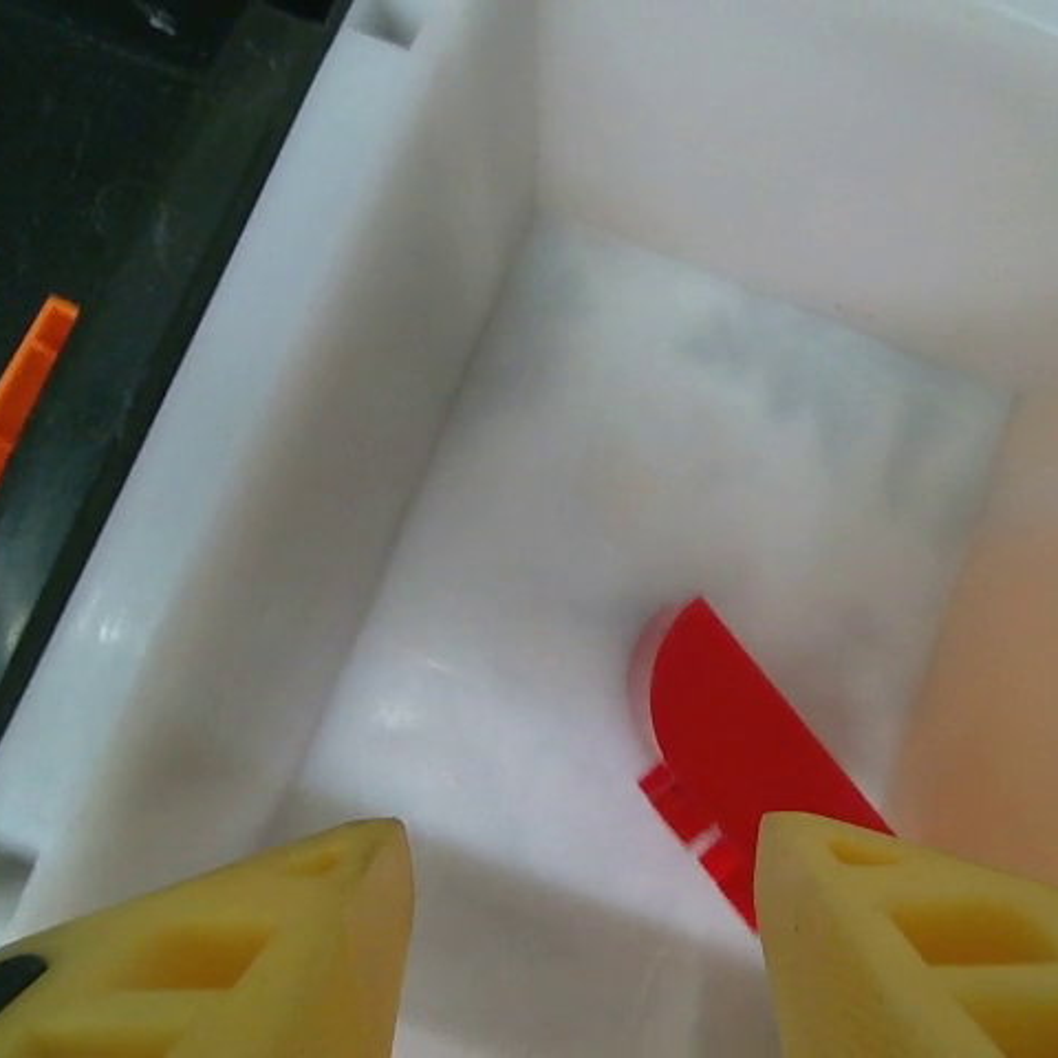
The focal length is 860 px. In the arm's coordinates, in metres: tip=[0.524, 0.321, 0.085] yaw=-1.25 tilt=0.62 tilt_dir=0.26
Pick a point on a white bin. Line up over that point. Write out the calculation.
White bin: pixel (743, 133)
Spot straight below the gripper: (568, 791)
Gap right in the picture ~ 0.027 m
Gap up in the picture ~ 0.100 m
Picture right, in the arm's axes = (cos(yaw), sin(yaw)) = (cos(-1.25), sin(-1.25)) = (0.315, -0.949)
Picture up, in the arm's axes = (-sin(yaw), cos(yaw)) = (0.949, 0.315)
Move = gap right * picture right + gap up * picture up = 0.027 * (0.315, -0.949) + 0.100 * (0.949, 0.315) = (0.103, 0.006) m
Target = tip + move = (0.524, 0.321) + (0.103, 0.006) = (0.627, 0.327) m
Length of the move = sqrt(0.103**2 + 0.006**2) = 0.103 m
Lined up before the move (within 0.02 m)? 0.103 >= 0.02, so no
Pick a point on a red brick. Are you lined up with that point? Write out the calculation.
Red brick: pixel (743, 772)
Spot straight below the gripper: (568, 791)
Gap right in the picture ~ 0.024 m
Gap up in the picture ~ 0.006 m
Picture right, in the arm's axes = (cos(yaw), sin(yaw)) = (cos(-1.25), sin(-1.25)) = (0.315, -0.949)
Picture up, in the arm's axes = (-sin(yaw), cos(yaw)) = (0.949, 0.315)
Move = gap right * picture right + gap up * picture up = 0.024 * (0.315, -0.949) + 0.006 * (0.949, 0.315) = (0.013, -0.021) m
Target = tip + move = (0.524, 0.321) + (0.013, -0.021) = (0.537, 0.300) m
Length of the move = sqrt(0.013**2 + (-0.021)**2) = 0.025 m
Lined up (within 0.02 m)? 0.025 >= 0.02, so no
